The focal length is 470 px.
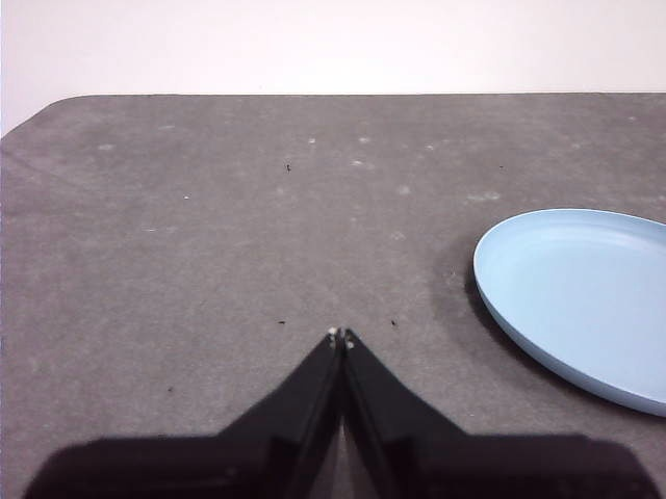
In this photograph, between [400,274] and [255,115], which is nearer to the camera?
[400,274]

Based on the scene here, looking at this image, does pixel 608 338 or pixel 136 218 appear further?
pixel 136 218

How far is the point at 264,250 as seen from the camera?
38.2cm

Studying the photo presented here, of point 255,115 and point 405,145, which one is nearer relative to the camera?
point 405,145

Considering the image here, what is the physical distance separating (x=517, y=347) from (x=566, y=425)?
5.6cm

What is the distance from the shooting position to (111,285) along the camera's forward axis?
0.34 meters

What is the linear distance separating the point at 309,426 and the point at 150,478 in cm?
3.4

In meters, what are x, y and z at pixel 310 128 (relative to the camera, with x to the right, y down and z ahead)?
(-0.040, -0.162, 0.626)

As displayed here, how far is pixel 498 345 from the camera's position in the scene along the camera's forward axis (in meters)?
0.29

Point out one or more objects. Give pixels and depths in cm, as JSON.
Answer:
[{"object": "plate", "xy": [583, 296], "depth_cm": 33.0}]

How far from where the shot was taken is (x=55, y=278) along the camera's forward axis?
1.133 ft

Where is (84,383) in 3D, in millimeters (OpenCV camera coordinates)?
(-143, 74, 266)

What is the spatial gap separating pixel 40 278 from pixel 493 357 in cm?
32.0

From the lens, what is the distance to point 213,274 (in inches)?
13.84

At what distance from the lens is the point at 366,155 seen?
554mm

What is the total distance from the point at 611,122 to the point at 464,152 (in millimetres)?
257

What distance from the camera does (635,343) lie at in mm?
293

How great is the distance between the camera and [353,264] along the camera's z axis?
0.37 meters
